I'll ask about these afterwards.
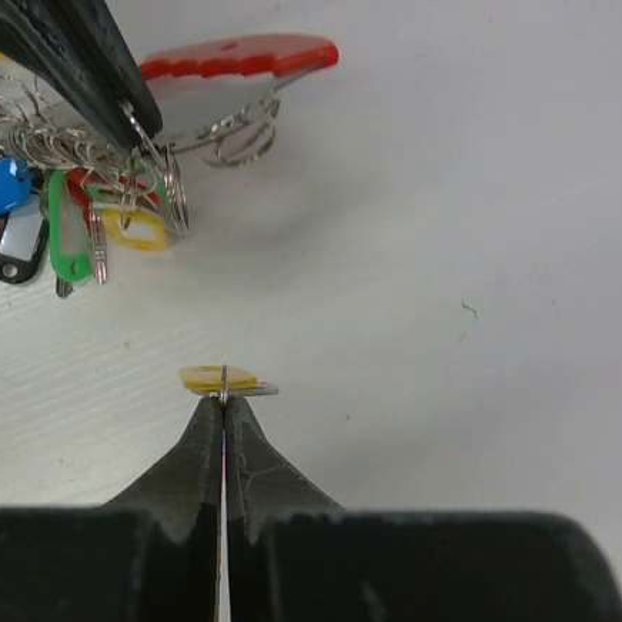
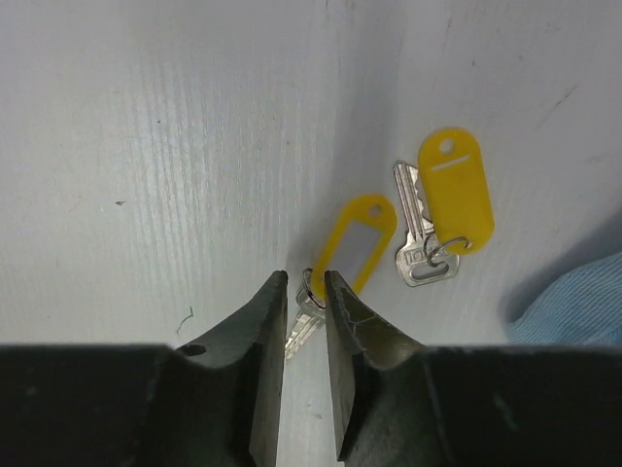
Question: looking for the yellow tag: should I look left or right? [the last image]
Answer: Right

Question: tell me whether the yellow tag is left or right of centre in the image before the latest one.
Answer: Left

